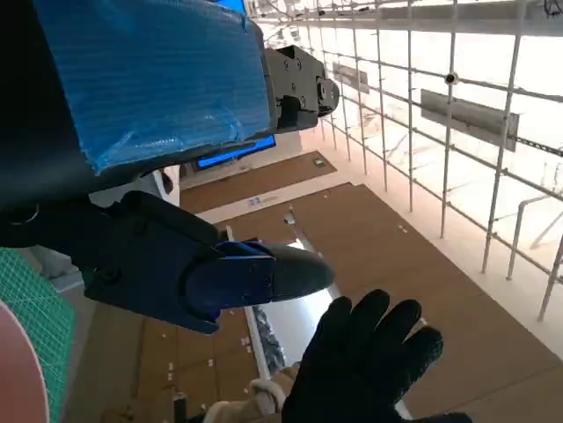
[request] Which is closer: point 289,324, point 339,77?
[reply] The nearer one is point 289,324.
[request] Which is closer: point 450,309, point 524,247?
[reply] The nearer one is point 450,309.
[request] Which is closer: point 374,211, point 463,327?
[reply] The nearer one is point 463,327.
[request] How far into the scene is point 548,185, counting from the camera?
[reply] Looks like 8.1 feet.
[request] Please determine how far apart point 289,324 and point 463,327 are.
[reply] ~3.9 feet
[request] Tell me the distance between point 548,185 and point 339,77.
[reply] Estimated: 9.3 feet.
